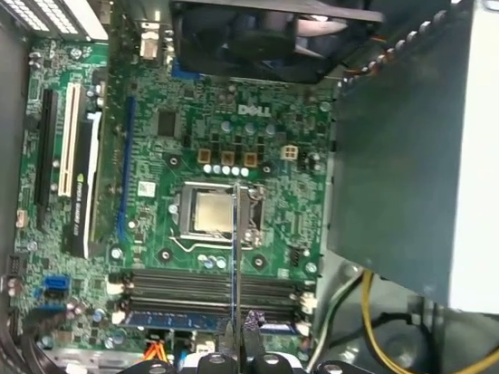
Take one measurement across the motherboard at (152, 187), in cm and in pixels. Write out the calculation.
Actual size: about 24.3 cm
Opposite edges: (20, 173), (323, 207)
Apparent size = sqrt((323 - 20)^2 + (207 - 173)^2) = 305 px
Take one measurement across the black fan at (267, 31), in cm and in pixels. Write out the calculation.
Actual size: about 9.8 cm
Opposite edges: (175, 32), (374, 30)
Apparent size = sqrt((374 - 175)^2 + (32 - 30)^2) = 199 px
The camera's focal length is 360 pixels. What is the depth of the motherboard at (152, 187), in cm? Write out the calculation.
Distance from the camera = focal length * actual size / apparent size = 360 * 24.3 / 305 = 28.7 cm
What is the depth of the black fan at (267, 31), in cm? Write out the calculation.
Distance from the camera = focal length * actual size / apparent size = 360 * 9.8 / 199 = 17.7 cm
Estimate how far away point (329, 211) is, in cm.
30.1
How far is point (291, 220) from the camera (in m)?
0.292
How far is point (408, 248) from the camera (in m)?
0.185
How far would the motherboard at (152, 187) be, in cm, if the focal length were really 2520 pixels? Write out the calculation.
Distance from the camera = focal length * actual size / apparent size = 2520 * 24.3 / 305 = 200.8 cm
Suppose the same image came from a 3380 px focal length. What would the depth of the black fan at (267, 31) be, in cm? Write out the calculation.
Distance from the camera = focal length * actual size / apparent size = 3380 * 9.8 / 199 = 166.5 cm
